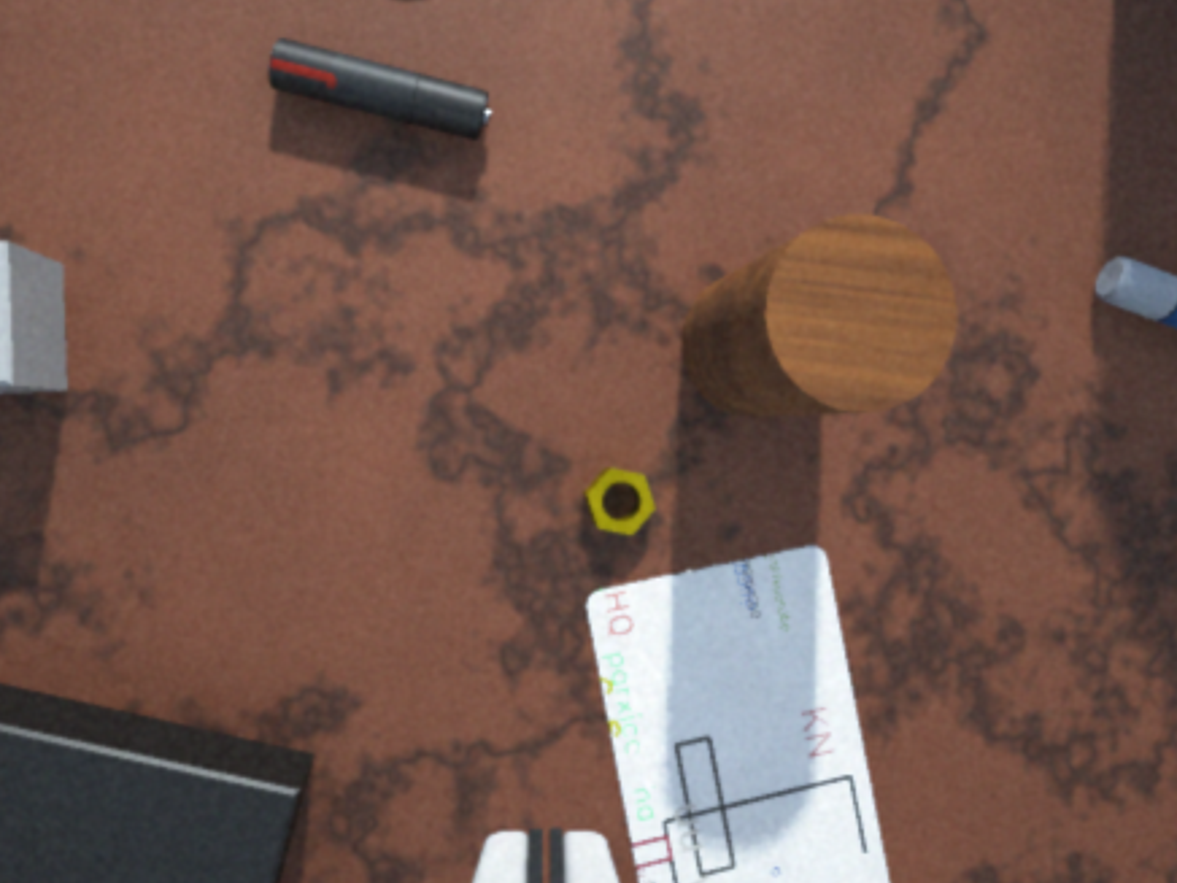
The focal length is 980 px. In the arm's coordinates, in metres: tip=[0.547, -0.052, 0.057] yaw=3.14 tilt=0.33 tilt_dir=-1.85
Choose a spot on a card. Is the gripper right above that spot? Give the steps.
Card: pixel (741, 765)
Where the gripper would land: (510, 688)
Offset right in the picture ≈ 0.050 m
Offset up in the picture ≈ -0.017 m
Picture right, in the arm's axes = (cos(yaw), sin(yaw)) = (cos(3.14), sin(3.14)) = (-1.000, 0.002)
Picture up, in the arm's axes = (-sin(yaw), cos(yaw)) = (-0.002, -1.000)
Move = offset right · picture right + offset up · picture up = 0.050 · (-1.000, 0.002) + (-0.017) · (-0.002, -1.000) = (-0.050, 0.017) m
Goal = tip + move = (0.547, -0.052) + (-0.050, 0.017) = (0.497, -0.035) m
Length of the move = √((-0.050)² + 0.017²) = 0.053 m
Lined up (within 0.02 m)? 0.053 ≥ 0.02, so no
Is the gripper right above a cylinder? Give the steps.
Cylinder: pixel (824, 322)
Where the gripper would land: (510, 688)
Offset right in the picture ≈ 0.047 m
Offset up in the picture ≈ 0.073 m
Picture right, in the arm's axes = (cos(yaw), sin(yaw)) = (cos(3.14), sin(3.14)) = (-1.000, 0.002)
Picture up, in the arm's axes = (-sin(yaw), cos(yaw)) = (-0.002, -1.000)
Move = offset right · picture right + offset up · picture up = 0.047 · (-1.000, 0.002) + 0.073 · (-0.002, -1.000) = (-0.047, -0.073) m
Goal = tip + move = (0.547, -0.052) + (-0.047, -0.073) = (0.500, -0.125) m
Length of the move = √((-0.047)² + (-0.073)²) = 0.087 m
Lined up (within 0.02 m)? 0.087 ≥ 0.02, so no
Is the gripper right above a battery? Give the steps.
Battery: pixel (379, 90)
Where the gripper would land: (510, 688)
Offset right in the picture ≈ -0.027 m
Offset up in the picture ≈ 0.124 m
Picture right, in the arm's axes = (cos(yaw), sin(yaw)) = (cos(3.14), sin(3.14)) = (-1.000, 0.002)
Picture up, in the arm's axes = (-sin(yaw), cos(yaw)) = (-0.002, -1.000)
Move = offset right · picture right + offset up · picture up = -0.027 · (-1.000, 0.002) + 0.124 · (-0.002, -1.000) = (0.027, -0.124) m
Goal = tip + move = (0.547, -0.052) + (0.027, -0.124) = (0.574, -0.176) m
Length of the move = √(0.027² + (-0.124)²) = 0.127 m
Lined up (within 0.02 m)? 0.127 ≥ 0.02, so no
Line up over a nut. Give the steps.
Nut: pixel (638, 509)
Where the gripper would land: (510, 688)
Offset right in the picture ≈ 0.027 m
Offset up in the picture ≈ 0.039 m
Picture right, in the arm's axes = (cos(yaw), sin(yaw)) = (cos(3.14), sin(3.14)) = (-1.000, 0.002)
Picture up, in the arm's axes = (-sin(yaw), cos(yaw)) = (-0.002, -1.000)
Move = offset right · picture right + offset up · picture up = 0.027 · (-1.000, 0.002) + 0.039 · (-0.002, -1.000) = (-0.027, -0.039) m
Goal = tip + move = (0.547, -0.052) + (-0.027, -0.039) = (0.520, -0.091) m
Length of the move = √((-0.027)² + (-0.039)²) = 0.047 m
Lined up before the move (within 0.02 m)? 0.047 ≥ 0.02, so no
